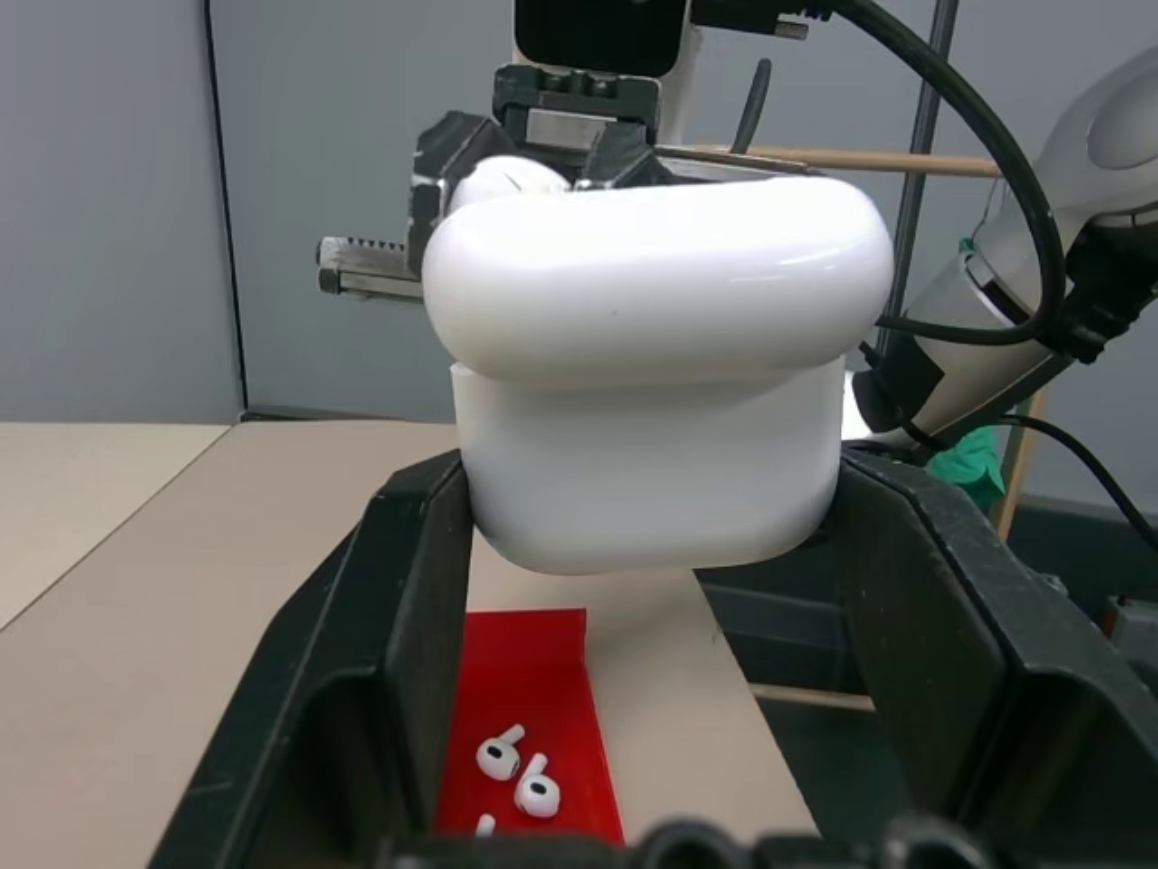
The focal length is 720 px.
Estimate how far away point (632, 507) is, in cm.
9.1
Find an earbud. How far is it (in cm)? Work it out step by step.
Pixel: (496, 755)
Edge pixels: (494, 779), (501, 734)
Span in the image = √((501 - 494)² + (779 - 734)²) = 46 px
Actual span ≈ 1.8 cm
Depth = focal length × actual span / span in the image = 720 × 1.8 / 46 = 28.2 cm
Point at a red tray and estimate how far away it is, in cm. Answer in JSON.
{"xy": [545, 692], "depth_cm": 33.5}
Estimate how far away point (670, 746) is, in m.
0.31
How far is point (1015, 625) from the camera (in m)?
0.06
